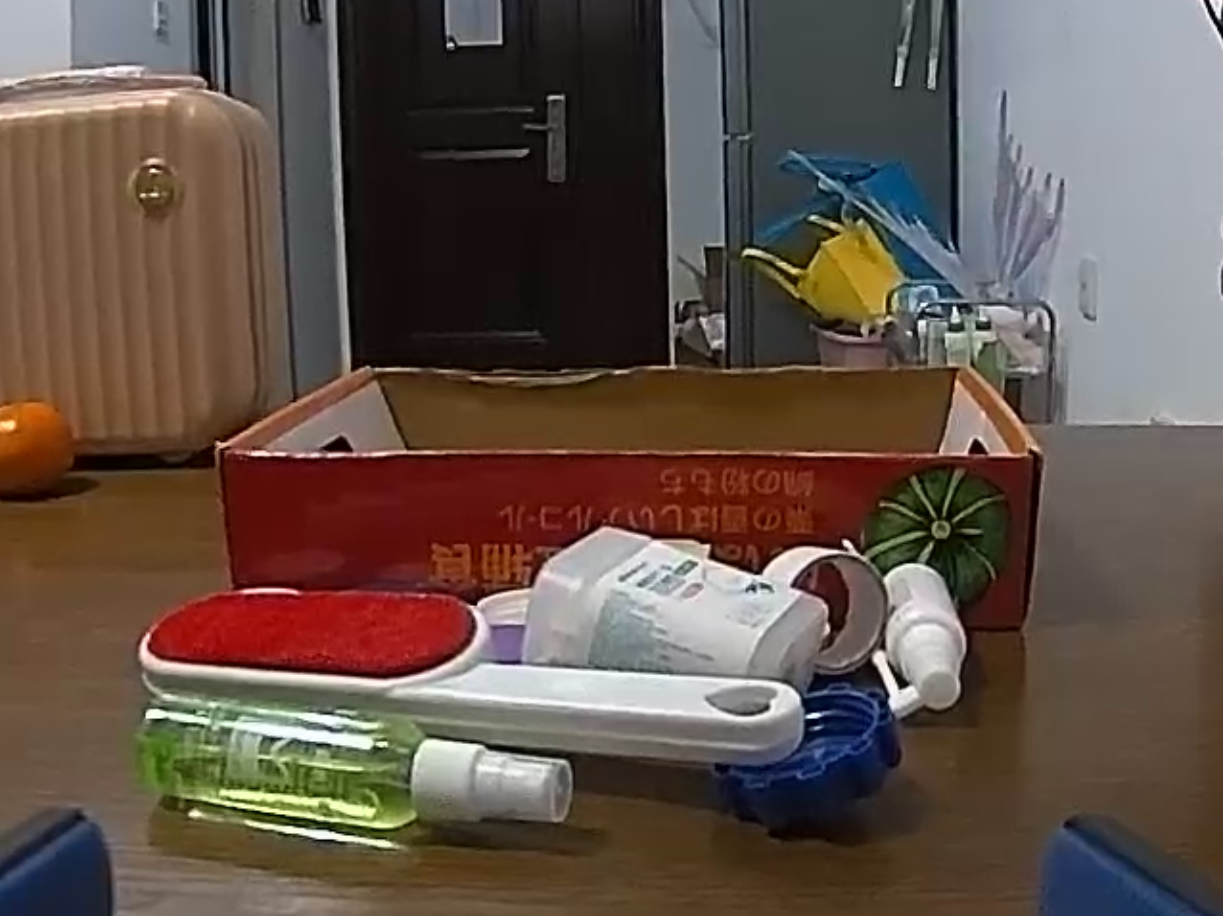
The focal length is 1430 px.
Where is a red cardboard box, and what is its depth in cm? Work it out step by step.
Pixel: (401, 476)
Edge pixels: (221, 455), (1036, 504)
Size in the image = √((1036 - 221)² + (504 - 455)²) = 816 px
Physical size ≈ 31.5 cm
Depth = focal length · physical size / size in the image = 1430 · 31.5 / 816 = 55.2 cm
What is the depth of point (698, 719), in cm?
38.3
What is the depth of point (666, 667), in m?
0.42
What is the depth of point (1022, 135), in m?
2.52
